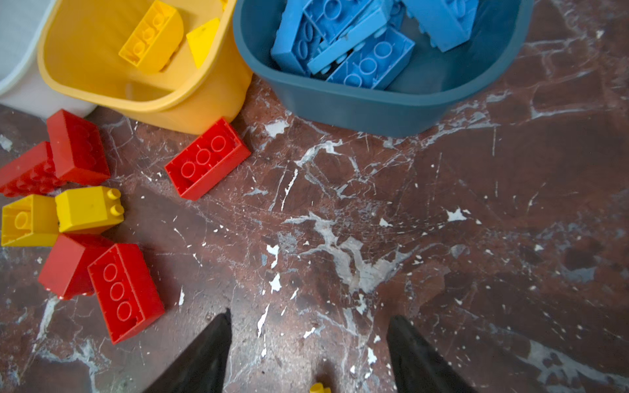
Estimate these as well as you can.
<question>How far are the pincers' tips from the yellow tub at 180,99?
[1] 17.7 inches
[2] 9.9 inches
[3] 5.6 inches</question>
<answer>[3]</answer>
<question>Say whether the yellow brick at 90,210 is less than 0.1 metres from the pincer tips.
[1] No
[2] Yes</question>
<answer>[1]</answer>
